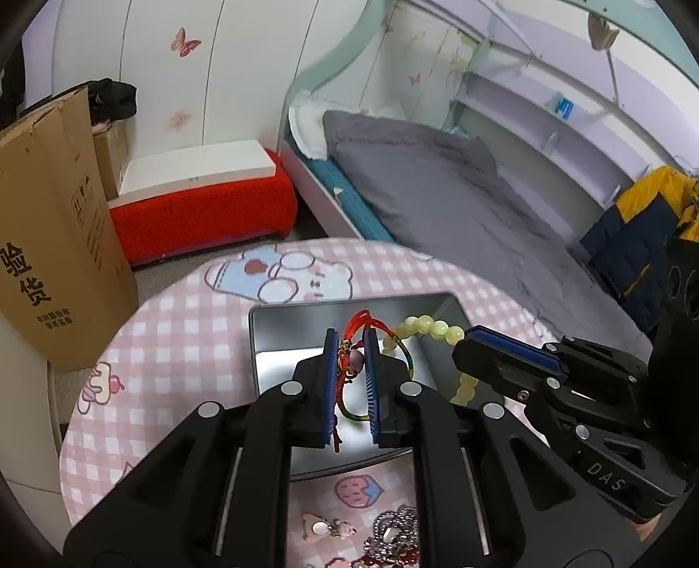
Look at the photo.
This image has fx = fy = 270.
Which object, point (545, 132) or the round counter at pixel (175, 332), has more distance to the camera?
point (545, 132)
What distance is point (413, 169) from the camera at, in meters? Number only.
0.981
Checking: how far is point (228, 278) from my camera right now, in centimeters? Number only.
22.0
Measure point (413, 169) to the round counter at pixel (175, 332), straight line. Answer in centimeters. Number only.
99.2
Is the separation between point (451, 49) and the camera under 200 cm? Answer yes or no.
Yes.
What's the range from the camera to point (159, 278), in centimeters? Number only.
91.6
